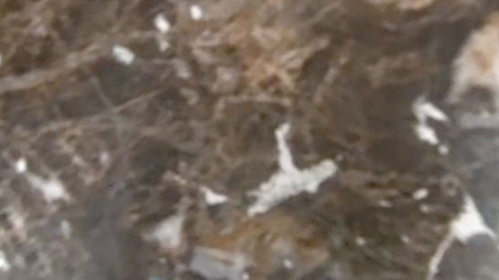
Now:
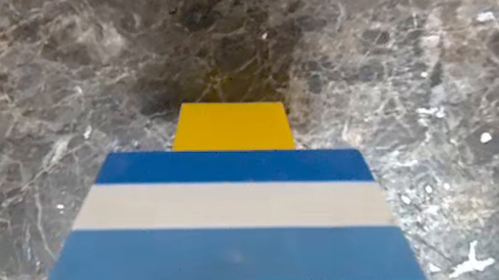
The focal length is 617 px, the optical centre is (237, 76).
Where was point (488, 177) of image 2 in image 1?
out of view
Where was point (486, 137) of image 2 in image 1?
out of view
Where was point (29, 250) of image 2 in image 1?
out of view
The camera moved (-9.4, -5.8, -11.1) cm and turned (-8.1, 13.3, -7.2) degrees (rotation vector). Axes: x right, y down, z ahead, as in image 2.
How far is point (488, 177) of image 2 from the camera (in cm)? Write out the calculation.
Same point in image 1: out of view, so can't triangulate
Depth ≈ 20.0 cm
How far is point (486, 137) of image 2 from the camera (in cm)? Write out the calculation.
Same point in image 1: out of view, so can't triangulate
Depth ≈ 19.7 cm
